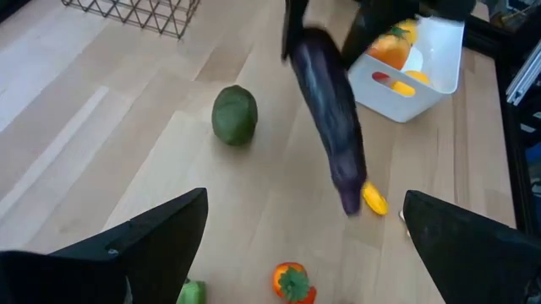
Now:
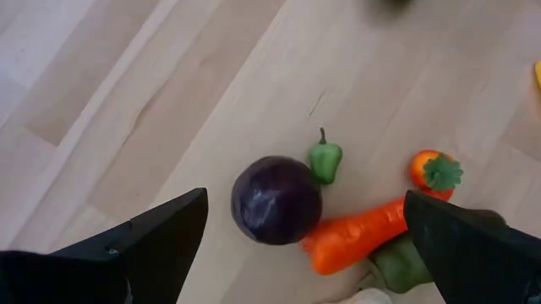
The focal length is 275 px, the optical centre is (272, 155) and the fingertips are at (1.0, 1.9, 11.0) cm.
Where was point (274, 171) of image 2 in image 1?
out of view
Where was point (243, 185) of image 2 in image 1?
out of view
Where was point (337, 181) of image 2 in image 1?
out of view
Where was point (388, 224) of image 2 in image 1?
out of view
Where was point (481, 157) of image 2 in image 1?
[333, 256]
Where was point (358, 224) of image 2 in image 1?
out of view
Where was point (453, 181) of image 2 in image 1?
[305, 288]
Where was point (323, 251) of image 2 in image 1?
out of view
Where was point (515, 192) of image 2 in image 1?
[368, 280]
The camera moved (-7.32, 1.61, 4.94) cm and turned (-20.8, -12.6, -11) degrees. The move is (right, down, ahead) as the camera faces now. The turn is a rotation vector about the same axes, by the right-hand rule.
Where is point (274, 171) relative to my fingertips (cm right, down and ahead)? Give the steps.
Same point in image 1: out of view, so can't triangulate
Depth by eye ≈ 20.1 cm
Right of the camera = (x - centre x) * depth / focal length = (274 - 272) * 20.1 / 275 = 0.1 cm
Down from the camera = (y - centre y) * depth / focal length = (171 - 155) * 20.1 / 275 = 1.2 cm
Offset = (right, down, depth) - fingertips = (0.1, 1.2, 20.1) - (1.0, 1.9, 11.0) = (-0.9, -0.7, 9.1) cm
Between the fingers? no
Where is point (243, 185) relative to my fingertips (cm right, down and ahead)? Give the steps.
Same point in image 1: out of view, so can't triangulate
Depth by eye ≈ 20.3 cm
Right of the camera = (x - centre x) * depth / focal length = (243 - 272) * 20.3 / 275 = -2.1 cm
Down from the camera = (y - centre y) * depth / focal length = (185 - 155) * 20.3 / 275 = 2.2 cm
Offset = (right, down, depth) - fingertips = (-2.1, 2.2, 20.3) - (1.0, 1.9, 11.0) = (-3.1, 0.3, 9.3) cm
Between the fingers? no
